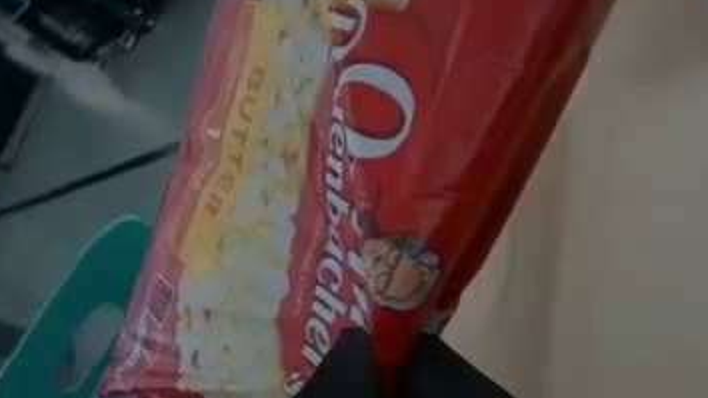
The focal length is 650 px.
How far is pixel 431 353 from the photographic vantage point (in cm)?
9.3

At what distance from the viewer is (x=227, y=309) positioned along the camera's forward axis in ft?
0.45

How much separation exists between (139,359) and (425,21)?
4.28 inches

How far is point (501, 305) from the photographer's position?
0.29 m

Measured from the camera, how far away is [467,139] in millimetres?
94

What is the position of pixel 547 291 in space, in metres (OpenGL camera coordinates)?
(0.082, -0.040, -0.278)

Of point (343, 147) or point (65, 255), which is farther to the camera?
point (65, 255)

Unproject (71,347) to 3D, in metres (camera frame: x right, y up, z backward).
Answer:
(-0.155, -0.081, -0.344)

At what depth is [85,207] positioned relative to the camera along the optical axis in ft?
10.52

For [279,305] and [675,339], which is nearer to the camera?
[279,305]

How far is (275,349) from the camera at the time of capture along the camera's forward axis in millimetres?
126

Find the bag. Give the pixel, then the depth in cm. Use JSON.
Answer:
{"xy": [353, 147], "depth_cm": 10.5}

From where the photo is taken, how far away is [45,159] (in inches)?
159.39

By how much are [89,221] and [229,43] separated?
3.18 meters

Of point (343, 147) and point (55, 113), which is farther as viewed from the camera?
point (55, 113)

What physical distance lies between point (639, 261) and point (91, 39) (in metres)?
4.17

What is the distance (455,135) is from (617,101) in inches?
9.24

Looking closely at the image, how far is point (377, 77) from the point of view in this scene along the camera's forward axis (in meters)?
0.10
